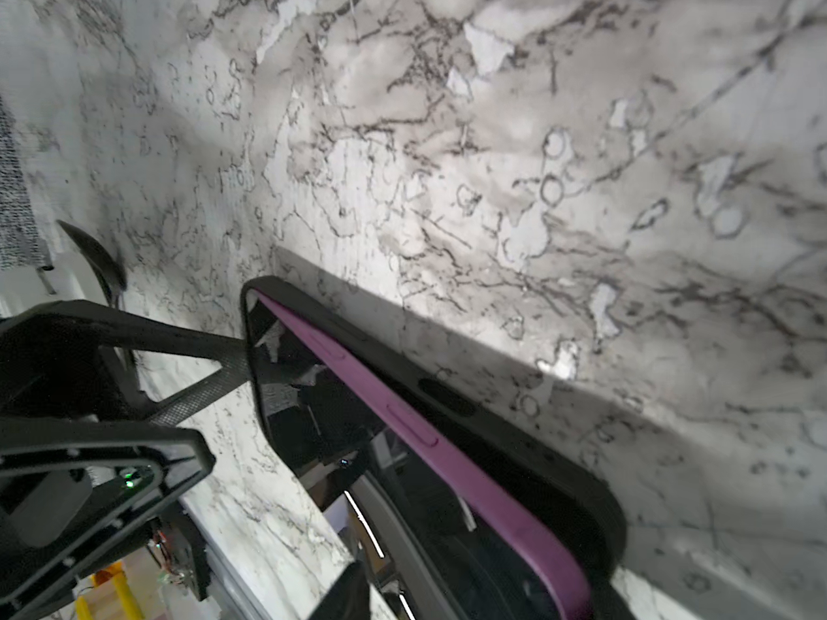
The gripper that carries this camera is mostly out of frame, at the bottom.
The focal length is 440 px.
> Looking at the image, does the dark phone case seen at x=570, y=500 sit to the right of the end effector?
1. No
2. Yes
2. Yes
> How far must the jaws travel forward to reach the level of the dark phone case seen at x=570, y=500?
8 millimetres
